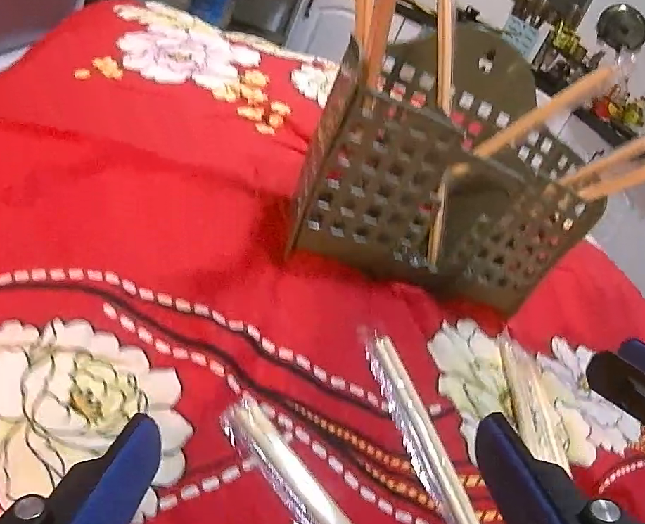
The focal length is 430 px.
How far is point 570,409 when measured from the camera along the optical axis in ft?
0.79

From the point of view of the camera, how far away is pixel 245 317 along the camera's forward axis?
0.20m

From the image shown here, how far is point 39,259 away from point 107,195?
6.4 centimetres

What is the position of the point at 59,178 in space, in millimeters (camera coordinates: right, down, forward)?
(-154, -53, 220)

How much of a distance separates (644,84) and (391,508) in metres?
2.64

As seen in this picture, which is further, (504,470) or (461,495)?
(461,495)

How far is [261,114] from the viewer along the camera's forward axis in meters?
0.39

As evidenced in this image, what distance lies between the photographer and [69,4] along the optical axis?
52.8cm

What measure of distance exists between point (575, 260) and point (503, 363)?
0.24m

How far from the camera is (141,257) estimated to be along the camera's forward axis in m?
0.20

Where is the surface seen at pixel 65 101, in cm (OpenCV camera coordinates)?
(-20.3, -13.4, 28.7)

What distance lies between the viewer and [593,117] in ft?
4.72

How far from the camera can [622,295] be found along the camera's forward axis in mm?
415

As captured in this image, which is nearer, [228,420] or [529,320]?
[228,420]

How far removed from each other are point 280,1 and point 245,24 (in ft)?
0.58

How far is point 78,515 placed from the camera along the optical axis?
6.2 cm

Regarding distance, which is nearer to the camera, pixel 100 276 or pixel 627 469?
pixel 100 276

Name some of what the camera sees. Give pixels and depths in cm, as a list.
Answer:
- grey perforated utensil holder (428, 196): 23.4 cm
- red floral tablecloth (48, 189): 21.0 cm
